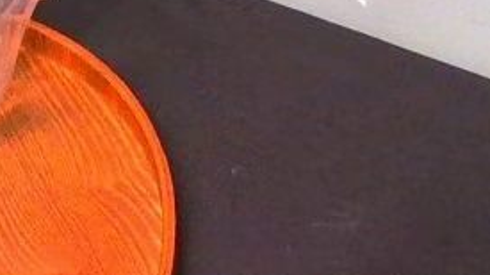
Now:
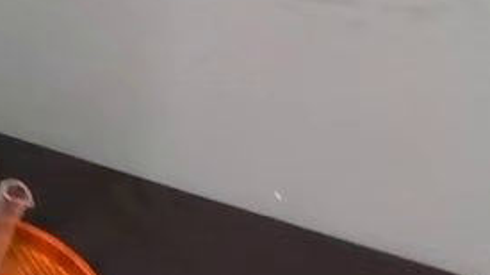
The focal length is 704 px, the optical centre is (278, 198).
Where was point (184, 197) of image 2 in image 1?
[242, 0]
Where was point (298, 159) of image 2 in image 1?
out of view
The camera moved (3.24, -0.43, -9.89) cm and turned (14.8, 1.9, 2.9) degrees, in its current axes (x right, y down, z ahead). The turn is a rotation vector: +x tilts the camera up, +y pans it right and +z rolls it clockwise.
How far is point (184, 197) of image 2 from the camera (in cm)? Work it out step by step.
Same point in image 1: (242, 0)
Lens distortion: small
With the camera's turn undone = (242, 0) rotated by (-14.8, -1.9, -2.9) degrees = (215, 189)
Disparity in x = 215 - 184 = 31 px
Pixels from centre = 215 - 278 = -63 px
Depth = (focal length × move right - pixels from centre × move ahead) / disparity = (704 × 3.24 - (-63) × (-9.89)) / 31 = (2280.96 - 623.07) / 31 = 1657.89 / 31 = 53.5 cm
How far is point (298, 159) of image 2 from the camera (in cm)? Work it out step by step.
Same point in image 1: out of view, so can't triangulate
Estimated depth ≈ 48.9 cm
